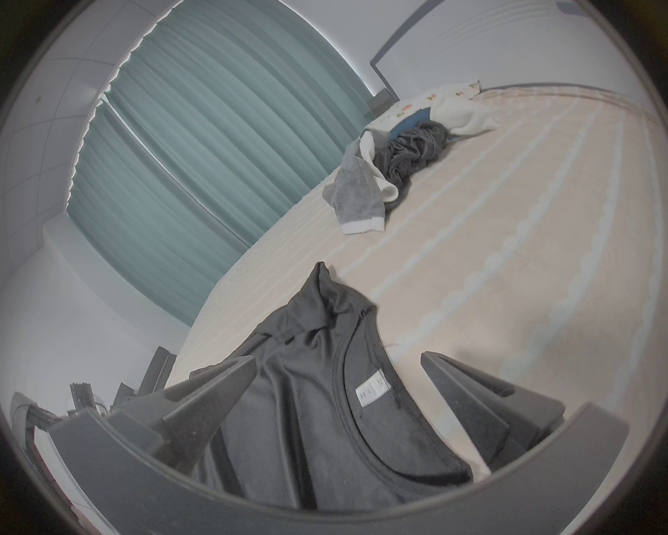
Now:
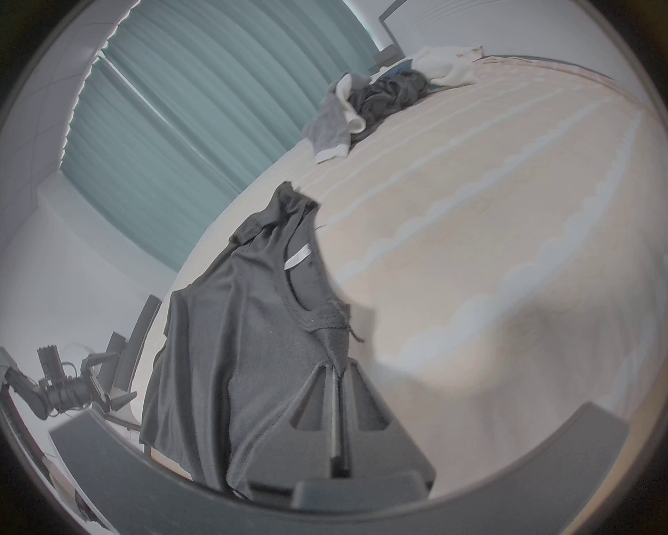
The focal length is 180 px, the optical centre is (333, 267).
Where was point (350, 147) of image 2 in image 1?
[385, 219]
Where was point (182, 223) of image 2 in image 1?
[191, 276]
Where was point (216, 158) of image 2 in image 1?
[223, 212]
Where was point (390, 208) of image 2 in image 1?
[482, 334]
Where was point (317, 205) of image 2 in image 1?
[374, 307]
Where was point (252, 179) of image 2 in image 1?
[260, 233]
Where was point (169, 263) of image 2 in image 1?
[180, 316]
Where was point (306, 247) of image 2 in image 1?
[380, 375]
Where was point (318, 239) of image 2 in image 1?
[394, 365]
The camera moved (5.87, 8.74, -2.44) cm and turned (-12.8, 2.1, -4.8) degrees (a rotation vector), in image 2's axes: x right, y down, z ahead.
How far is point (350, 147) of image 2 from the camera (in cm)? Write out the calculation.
In image 1: (385, 219)
Lens distortion: too large to triangulate
Estimated depth ≈ 31.2 cm
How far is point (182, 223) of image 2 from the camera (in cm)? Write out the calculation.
In image 1: (191, 276)
Lens distortion: too large to triangulate
Estimated depth ≈ 163.3 cm
